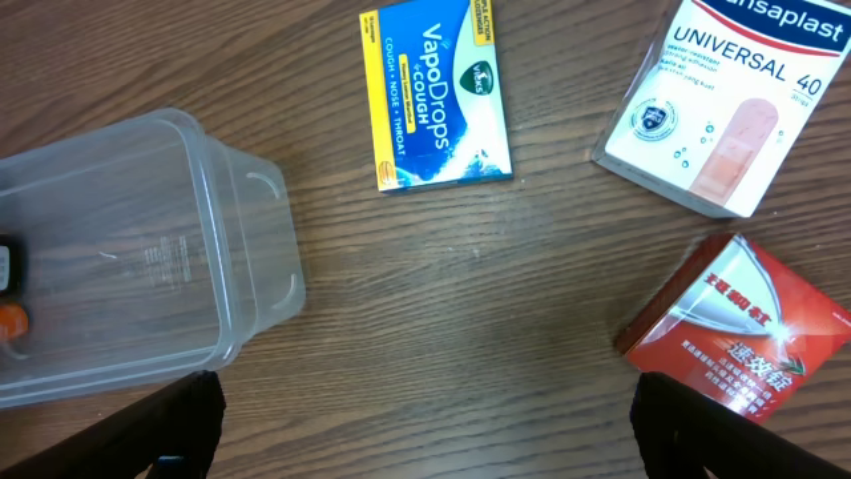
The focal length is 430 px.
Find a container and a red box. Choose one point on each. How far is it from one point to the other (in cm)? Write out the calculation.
Container: at (146, 217), depth ~ 33.2 cm
Red box: at (737, 330), depth ~ 21.6 cm
Difference in the image plane ~ 37.8 cm
Depth difference = 33.2 - 21.6 = 11.6 cm
Total distance = sqrt(difference in the image plane**2 + depth difference**2) = sqrt(37.8**2 + 11.6**2) = 39.5 cm
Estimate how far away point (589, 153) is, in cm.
26.1
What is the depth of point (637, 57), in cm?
25.5
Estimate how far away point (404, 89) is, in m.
0.259
